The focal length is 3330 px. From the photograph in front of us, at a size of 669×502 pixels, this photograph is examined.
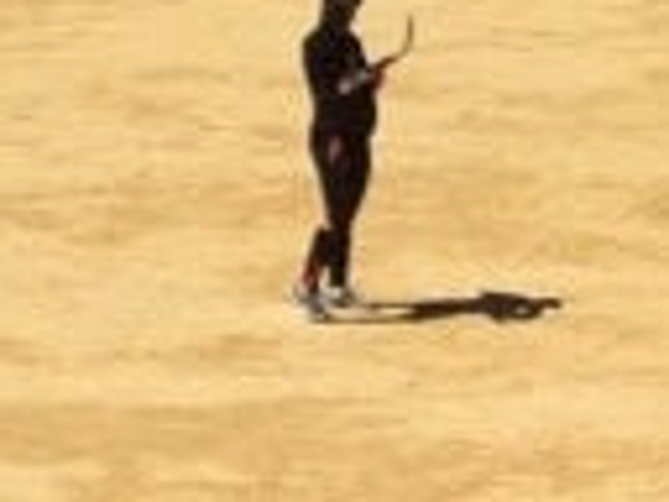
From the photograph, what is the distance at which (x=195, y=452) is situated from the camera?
10.5 meters

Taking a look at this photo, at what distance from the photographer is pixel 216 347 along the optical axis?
38.4ft

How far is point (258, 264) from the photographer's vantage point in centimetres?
1281

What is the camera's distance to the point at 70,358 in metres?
11.6

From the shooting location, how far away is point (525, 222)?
1340 centimetres

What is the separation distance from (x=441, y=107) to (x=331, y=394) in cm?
460

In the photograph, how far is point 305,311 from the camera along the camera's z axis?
12.1 metres

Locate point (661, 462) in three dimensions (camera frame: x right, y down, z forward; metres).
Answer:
(1.02, 0.66, 10.35)

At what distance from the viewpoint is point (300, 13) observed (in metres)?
17.9

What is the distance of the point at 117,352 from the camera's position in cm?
1163

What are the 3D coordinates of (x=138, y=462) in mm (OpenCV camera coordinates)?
(-604, 656, 10442)

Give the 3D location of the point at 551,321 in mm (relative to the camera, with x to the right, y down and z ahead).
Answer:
(779, 254, 11957)

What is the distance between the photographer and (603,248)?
42.6 ft

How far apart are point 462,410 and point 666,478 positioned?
95 cm
